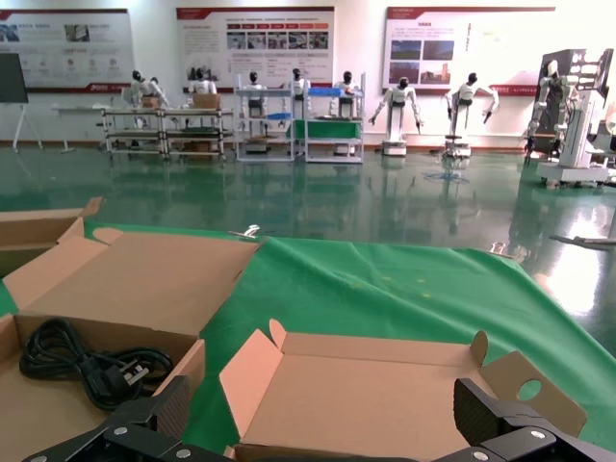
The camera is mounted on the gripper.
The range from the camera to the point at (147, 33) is 5.78 metres.
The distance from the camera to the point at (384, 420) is 0.35 metres.
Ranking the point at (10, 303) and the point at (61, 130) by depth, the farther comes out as the point at (61, 130).
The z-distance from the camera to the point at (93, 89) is 6.00 metres.
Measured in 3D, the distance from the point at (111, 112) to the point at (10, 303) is 5.97 metres.
